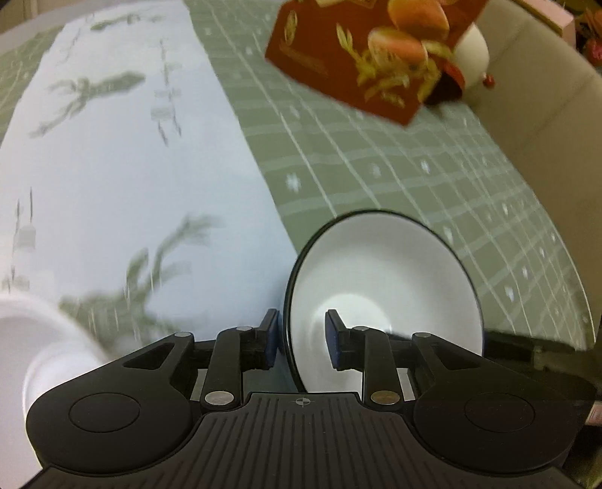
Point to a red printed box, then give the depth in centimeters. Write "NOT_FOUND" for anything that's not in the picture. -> (357, 56), 29.9 cm
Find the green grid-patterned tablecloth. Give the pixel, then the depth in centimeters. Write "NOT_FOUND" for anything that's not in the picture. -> (414, 169), 32.1 cm
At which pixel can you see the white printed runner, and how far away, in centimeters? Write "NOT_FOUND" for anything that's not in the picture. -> (113, 169), 20.2 cm
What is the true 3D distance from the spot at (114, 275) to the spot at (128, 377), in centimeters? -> 13.6 cm
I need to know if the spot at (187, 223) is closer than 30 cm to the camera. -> yes
